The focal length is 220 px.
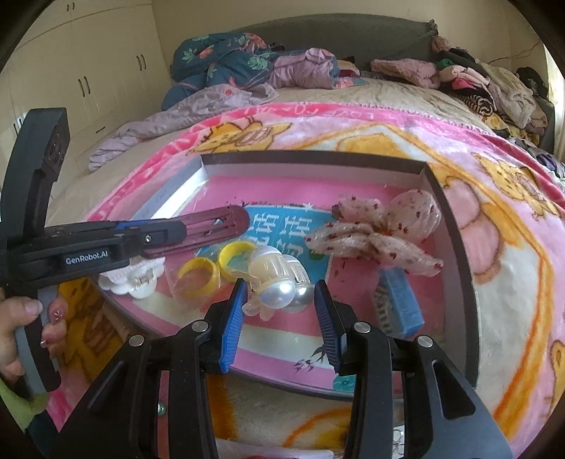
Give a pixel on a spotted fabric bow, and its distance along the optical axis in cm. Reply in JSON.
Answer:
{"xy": [374, 233], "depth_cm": 14.2}

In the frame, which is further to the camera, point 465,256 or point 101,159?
point 101,159

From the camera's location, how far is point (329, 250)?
152 mm

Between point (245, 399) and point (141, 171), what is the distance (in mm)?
457

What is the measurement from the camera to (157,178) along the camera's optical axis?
0.34 m

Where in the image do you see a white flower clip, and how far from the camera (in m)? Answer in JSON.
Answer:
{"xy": [130, 279], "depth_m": 0.141}

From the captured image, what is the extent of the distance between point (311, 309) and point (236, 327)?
0.07 meters

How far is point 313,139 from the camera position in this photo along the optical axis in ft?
1.12

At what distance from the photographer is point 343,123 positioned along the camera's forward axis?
39.4cm

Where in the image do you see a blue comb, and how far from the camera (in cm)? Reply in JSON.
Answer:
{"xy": [399, 304], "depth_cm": 10.2}

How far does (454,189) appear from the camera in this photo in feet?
0.69

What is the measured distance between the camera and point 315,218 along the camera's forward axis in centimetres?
20.2

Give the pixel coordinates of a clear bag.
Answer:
(212, 267)

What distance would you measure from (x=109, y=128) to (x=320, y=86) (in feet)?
6.75

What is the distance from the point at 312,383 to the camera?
106 mm

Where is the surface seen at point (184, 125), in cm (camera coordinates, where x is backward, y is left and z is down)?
(-68.9, 36.0, -40.0)

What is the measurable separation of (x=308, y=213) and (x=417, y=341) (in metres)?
0.16

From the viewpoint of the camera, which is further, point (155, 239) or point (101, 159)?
point (101, 159)

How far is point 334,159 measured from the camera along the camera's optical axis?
23.4cm

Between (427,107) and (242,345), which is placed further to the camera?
(427,107)

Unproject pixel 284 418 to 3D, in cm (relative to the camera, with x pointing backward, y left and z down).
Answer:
(-9.2, -0.2, 10.9)
